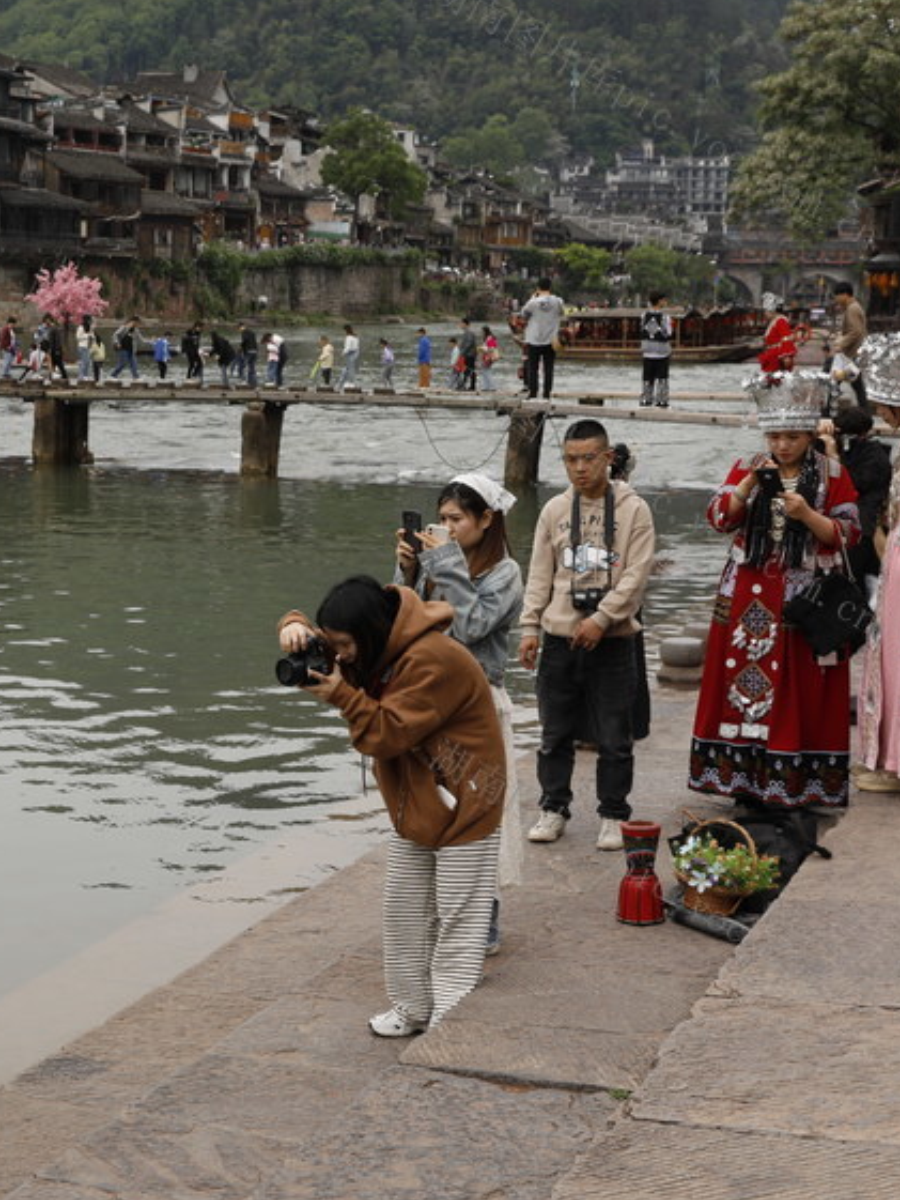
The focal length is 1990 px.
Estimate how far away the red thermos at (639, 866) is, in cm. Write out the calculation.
Edge pixels: (641, 821), (641, 926)
Physical size across the line of sight ~ 38.2 cm
Apparent size = 926 - 821 = 105 px
Distance = focal length * physical size / apparent size = 1990 * 38.2 / 105 = 724.0 cm
